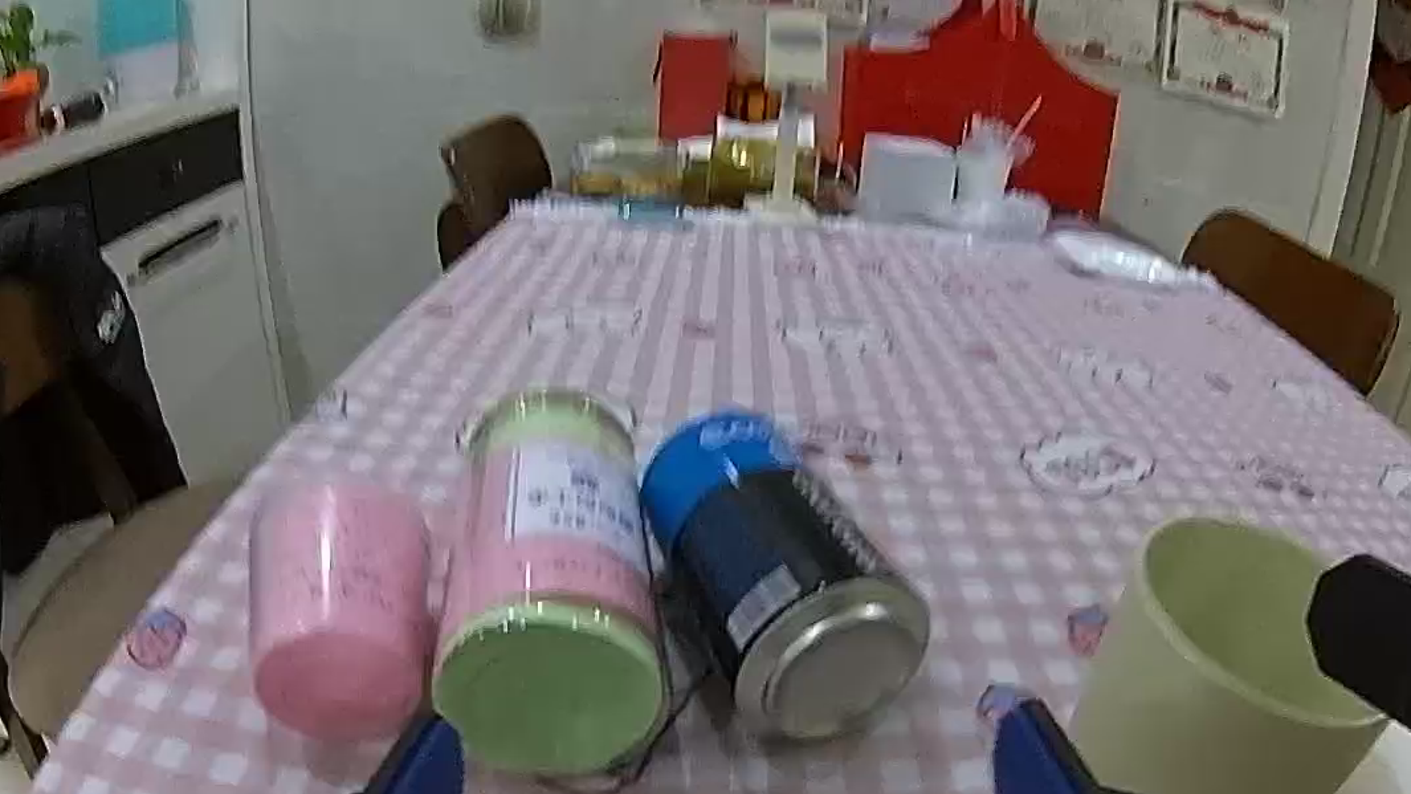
Input: Someone directly behind the camera, looking where it looks, wants to face the pink cup. Should they turn right or left?
[A] left
[B] right
Output: [A] left
Input: A vertical line starts at the photo's centre and slides sideways. To reach a side edge without ever crossing the pink cup, which way should it slide, right or left?
[A] left
[B] right
Output: [B] right
